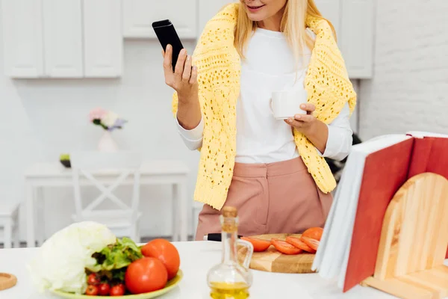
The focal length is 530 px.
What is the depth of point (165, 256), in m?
0.95
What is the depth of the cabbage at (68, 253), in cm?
88.8
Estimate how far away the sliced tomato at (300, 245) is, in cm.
115.6
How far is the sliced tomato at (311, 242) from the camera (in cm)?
115.6
